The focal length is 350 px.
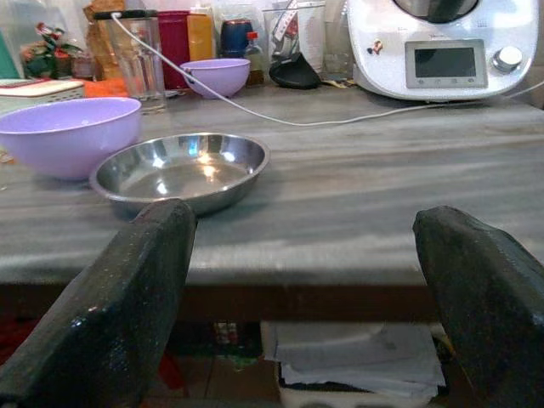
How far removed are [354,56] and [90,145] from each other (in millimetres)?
452

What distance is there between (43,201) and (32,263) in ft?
0.34

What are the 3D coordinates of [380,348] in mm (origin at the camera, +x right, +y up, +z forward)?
(217, -298, 691)

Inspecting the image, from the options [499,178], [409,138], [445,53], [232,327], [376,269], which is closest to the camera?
[376,269]

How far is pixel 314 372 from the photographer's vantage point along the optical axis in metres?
0.67

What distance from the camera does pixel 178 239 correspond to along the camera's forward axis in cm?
8.6

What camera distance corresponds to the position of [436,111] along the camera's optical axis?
53.3 centimetres

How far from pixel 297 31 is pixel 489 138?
47.0 centimetres

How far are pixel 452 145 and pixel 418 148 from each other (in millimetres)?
41

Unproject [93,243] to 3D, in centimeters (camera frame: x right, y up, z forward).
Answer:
(-13.5, -3.3, 25.9)

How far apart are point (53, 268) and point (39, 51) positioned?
2.157 ft

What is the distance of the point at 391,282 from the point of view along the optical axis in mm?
227

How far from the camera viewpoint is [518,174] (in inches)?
12.92

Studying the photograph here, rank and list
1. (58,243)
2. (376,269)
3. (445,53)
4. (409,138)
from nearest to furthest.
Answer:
(376,269) < (58,243) < (409,138) < (445,53)

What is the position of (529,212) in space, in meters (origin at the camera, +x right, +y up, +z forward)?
(0.201, -0.010, 0.269)

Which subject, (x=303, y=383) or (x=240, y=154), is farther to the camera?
(x=303, y=383)

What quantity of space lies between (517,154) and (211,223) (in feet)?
1.10

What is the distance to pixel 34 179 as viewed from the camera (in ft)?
1.21

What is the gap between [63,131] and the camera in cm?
30.1

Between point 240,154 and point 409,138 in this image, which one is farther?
point 409,138

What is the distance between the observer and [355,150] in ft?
1.32

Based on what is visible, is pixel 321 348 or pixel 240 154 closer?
pixel 240 154

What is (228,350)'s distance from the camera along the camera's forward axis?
1.00 m
